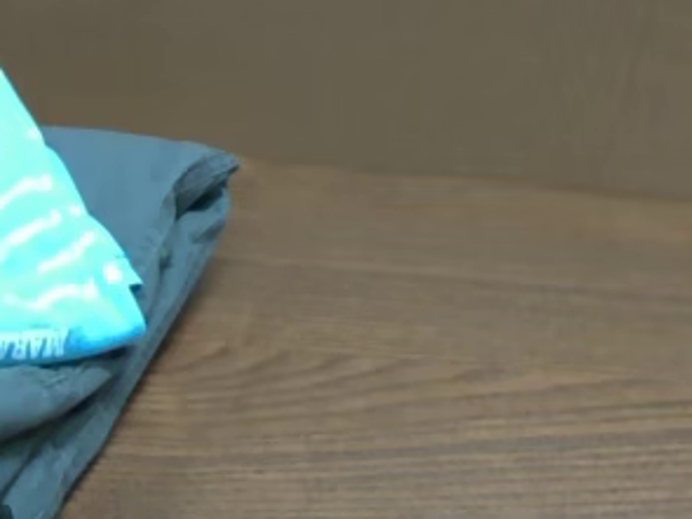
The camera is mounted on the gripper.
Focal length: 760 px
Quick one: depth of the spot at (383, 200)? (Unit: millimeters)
The camera is 575mm from the spot at (383, 200).
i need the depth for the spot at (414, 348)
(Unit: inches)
Around 16.4in.
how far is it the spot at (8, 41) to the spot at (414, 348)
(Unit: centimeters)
I get 39.5cm.
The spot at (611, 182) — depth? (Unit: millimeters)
About 629mm from the camera.
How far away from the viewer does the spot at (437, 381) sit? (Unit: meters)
Its depth is about 0.394m.
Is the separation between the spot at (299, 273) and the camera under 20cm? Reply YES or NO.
NO.
